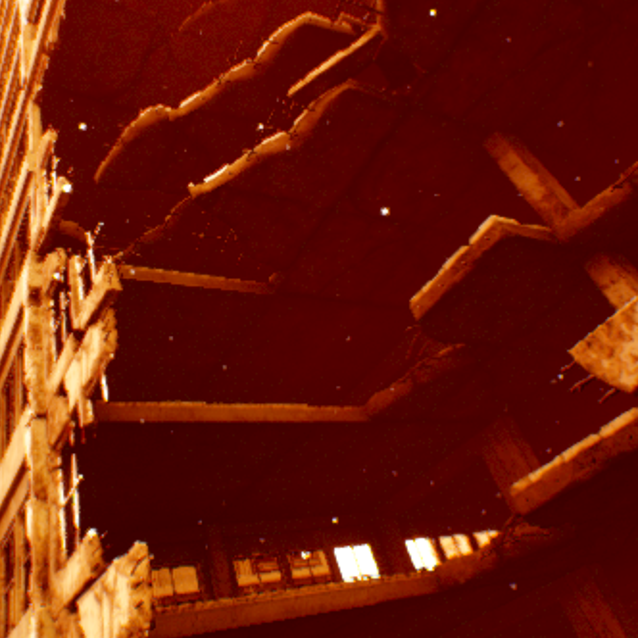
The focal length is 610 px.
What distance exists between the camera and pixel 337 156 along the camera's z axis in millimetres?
10804

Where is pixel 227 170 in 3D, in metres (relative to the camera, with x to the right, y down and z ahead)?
(-1.63, -2.65, 10.52)

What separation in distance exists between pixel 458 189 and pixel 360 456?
6.07 meters

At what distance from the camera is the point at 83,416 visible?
293 inches

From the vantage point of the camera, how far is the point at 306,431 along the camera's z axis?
12289 mm

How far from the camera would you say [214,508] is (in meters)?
14.2

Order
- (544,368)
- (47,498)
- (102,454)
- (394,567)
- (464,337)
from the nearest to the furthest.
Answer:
(47,498) < (102,454) < (464,337) < (544,368) < (394,567)

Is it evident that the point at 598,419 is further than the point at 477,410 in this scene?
Yes

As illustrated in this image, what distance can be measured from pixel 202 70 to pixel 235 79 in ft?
13.4

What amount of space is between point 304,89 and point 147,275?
4799 millimetres

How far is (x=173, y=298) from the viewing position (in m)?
12.6

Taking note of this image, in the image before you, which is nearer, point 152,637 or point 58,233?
point 152,637

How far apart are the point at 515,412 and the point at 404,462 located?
8.92 feet

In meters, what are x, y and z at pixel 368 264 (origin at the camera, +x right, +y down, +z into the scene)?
(1.00, -1.27, 13.86)

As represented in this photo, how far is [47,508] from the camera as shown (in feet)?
26.8

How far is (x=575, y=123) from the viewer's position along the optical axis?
12.2m

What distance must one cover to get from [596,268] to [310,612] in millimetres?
6617

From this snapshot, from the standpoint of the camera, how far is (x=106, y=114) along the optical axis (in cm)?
1498

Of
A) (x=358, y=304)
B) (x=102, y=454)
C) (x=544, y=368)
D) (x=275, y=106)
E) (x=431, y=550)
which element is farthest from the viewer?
(x=431, y=550)

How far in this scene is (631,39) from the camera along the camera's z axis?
10923mm

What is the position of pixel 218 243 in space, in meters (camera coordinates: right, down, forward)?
(-2.73, -2.05, 16.10)

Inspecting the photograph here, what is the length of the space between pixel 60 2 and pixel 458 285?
10052 mm

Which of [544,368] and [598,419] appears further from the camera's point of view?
[598,419]
